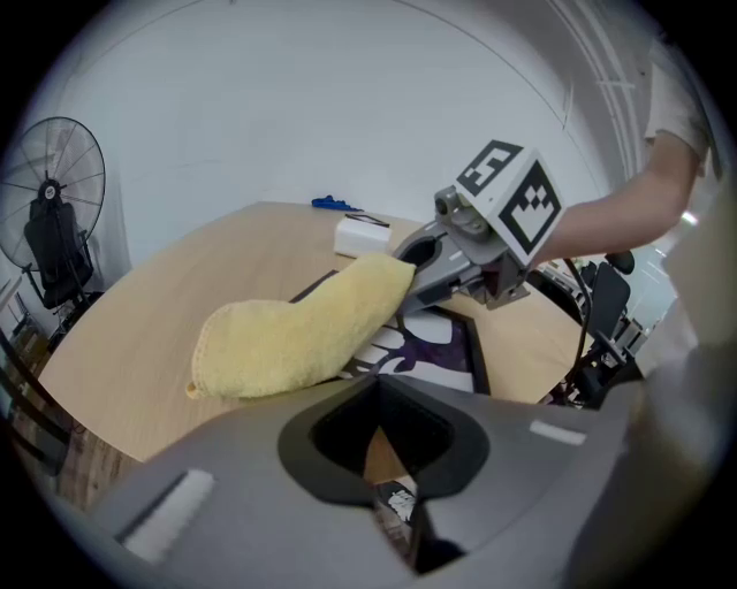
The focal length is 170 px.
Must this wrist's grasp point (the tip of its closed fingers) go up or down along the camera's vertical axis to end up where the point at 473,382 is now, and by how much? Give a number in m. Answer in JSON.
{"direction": "down", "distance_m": 0.026}

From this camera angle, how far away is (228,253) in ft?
0.822

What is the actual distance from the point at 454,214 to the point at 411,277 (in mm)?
70

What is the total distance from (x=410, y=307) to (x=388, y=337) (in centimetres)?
3.5

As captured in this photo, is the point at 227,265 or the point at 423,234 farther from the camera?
the point at 227,265

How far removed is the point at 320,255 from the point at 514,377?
0.338 meters

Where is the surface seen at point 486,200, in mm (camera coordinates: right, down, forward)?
(76, -61, 94)

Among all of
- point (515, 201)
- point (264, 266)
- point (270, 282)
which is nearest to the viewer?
point (515, 201)

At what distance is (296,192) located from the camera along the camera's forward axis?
776 millimetres

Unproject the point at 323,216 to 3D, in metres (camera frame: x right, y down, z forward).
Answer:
(-0.178, -0.286, 0.604)

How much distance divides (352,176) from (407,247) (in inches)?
32.54

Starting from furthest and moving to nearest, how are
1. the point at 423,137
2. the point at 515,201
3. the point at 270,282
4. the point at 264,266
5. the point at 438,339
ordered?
1. the point at 423,137
2. the point at 264,266
3. the point at 270,282
4. the point at 438,339
5. the point at 515,201

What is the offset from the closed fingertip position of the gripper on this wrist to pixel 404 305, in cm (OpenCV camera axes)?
(2.4, -4.2, 5.1)

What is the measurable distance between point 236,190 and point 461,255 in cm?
106.5

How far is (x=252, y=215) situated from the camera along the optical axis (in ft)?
1.586

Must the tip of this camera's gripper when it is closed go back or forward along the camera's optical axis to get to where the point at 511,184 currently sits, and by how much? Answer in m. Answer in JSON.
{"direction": "back", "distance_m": 0.032}

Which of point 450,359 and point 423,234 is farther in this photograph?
point 423,234

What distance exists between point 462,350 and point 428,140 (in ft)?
3.555

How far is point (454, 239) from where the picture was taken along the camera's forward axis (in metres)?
0.144

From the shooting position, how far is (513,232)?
9.5cm

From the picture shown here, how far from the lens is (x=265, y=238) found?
13.06 inches

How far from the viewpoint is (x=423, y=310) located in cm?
20.6

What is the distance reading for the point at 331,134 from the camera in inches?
25.46

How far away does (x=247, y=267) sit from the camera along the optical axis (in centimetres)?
22.8

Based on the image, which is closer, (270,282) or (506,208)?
(506,208)

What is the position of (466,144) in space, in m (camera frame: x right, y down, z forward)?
(0.575, -0.891, 0.765)

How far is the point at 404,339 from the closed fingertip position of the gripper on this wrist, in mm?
58
